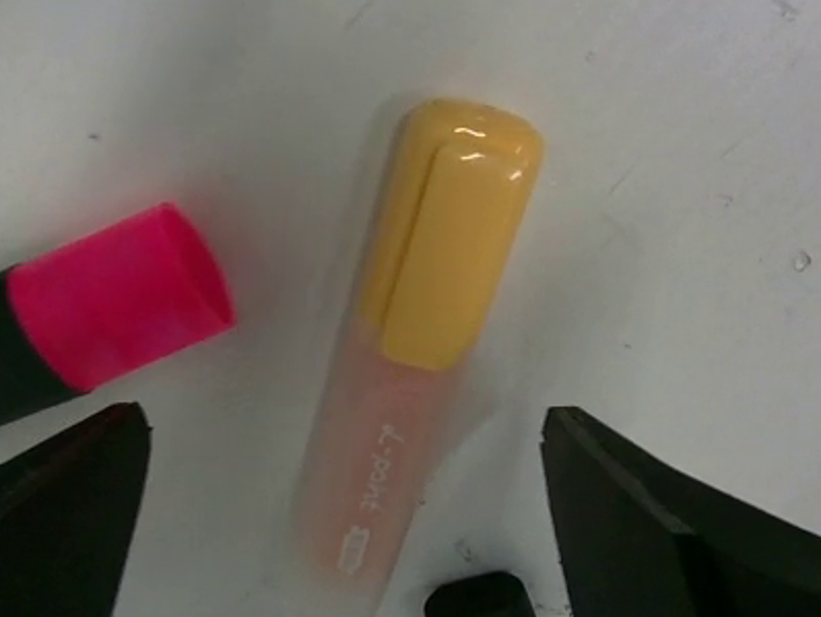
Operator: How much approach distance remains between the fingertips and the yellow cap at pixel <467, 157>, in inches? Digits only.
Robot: 0.8
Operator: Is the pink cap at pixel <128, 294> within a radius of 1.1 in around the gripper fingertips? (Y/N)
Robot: N.
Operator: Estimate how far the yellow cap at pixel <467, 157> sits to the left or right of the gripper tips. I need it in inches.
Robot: right by 0.8
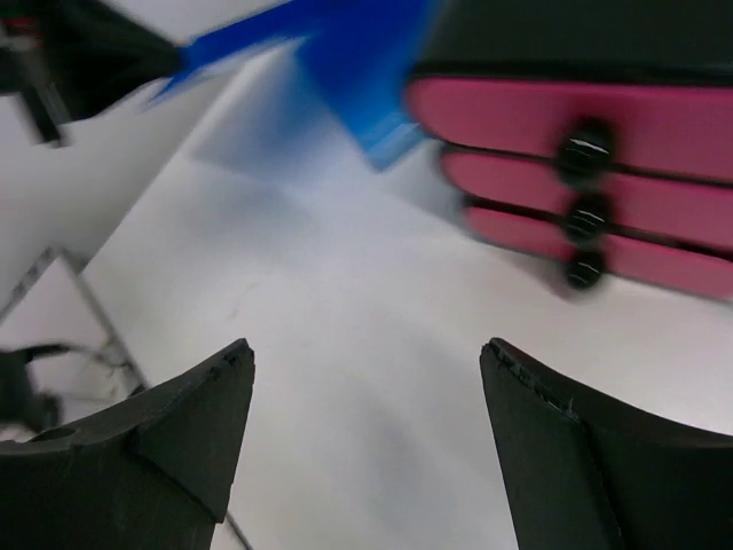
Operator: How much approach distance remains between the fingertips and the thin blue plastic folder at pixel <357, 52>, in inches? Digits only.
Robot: 16.5
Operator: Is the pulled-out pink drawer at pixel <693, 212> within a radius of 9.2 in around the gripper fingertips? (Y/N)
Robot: Y.
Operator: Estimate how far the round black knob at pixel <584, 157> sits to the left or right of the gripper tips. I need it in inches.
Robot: right by 3.5
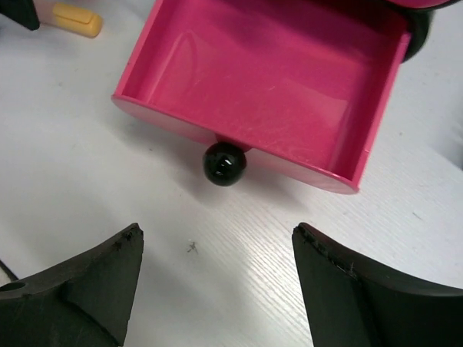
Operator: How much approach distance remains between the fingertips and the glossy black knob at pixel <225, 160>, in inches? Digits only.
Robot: 2.3
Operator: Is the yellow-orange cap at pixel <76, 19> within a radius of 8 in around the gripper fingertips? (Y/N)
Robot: N.
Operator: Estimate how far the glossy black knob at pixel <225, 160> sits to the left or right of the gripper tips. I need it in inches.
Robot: right by 0.2
